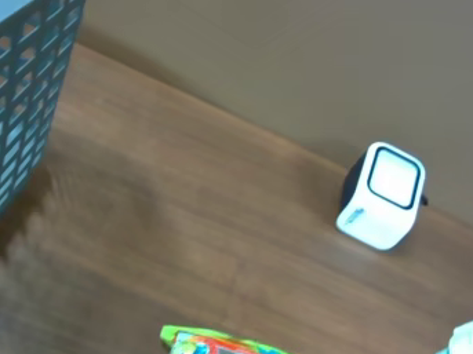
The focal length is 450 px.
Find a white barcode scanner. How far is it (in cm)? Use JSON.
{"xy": [384, 182], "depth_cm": 60.0}
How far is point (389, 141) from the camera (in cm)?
67.4
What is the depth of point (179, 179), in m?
0.59
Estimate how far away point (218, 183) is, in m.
0.61
